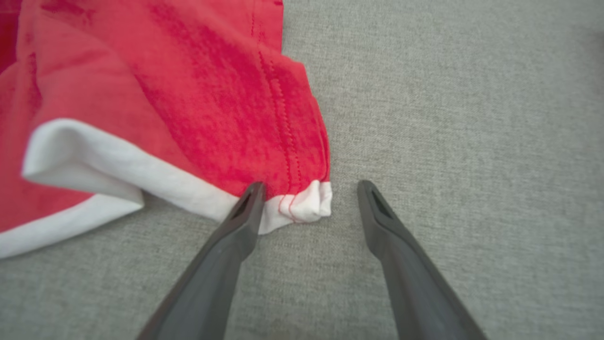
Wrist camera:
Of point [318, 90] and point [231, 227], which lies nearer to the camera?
point [231, 227]
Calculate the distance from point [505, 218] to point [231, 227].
11.6 cm
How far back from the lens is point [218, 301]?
6.4 cm
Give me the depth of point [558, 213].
10.2 cm
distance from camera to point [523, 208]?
10.2 cm
